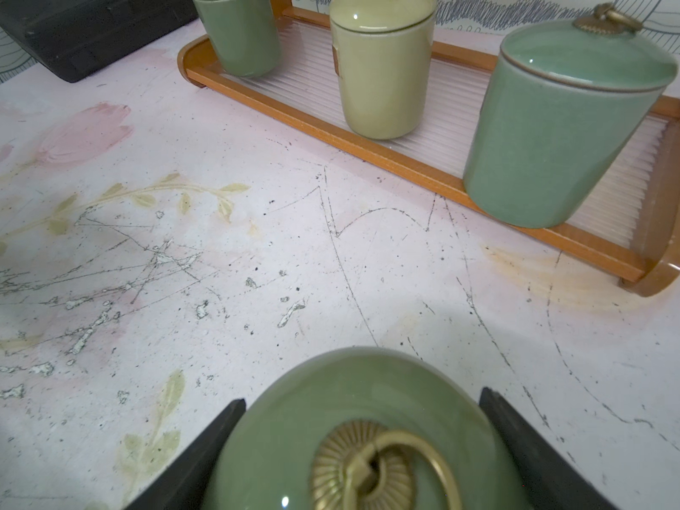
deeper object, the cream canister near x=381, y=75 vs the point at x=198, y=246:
The point at x=198, y=246
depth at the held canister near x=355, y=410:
3 inches
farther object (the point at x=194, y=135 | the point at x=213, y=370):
The point at x=194, y=135
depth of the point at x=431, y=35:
8 inches
